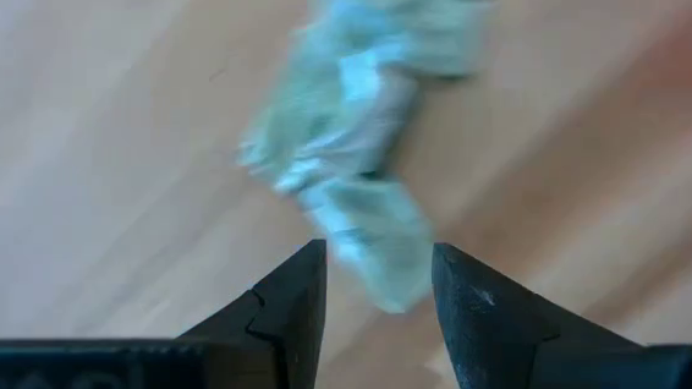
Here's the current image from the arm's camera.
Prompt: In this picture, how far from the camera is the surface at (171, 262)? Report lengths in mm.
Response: 171 mm

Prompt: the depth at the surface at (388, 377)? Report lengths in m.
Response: 0.176 m

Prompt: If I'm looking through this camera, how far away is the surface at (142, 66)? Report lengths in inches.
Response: 6.3 in

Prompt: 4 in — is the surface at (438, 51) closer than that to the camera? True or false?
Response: False

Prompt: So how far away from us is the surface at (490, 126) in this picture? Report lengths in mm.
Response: 160 mm

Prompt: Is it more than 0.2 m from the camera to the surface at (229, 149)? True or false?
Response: False

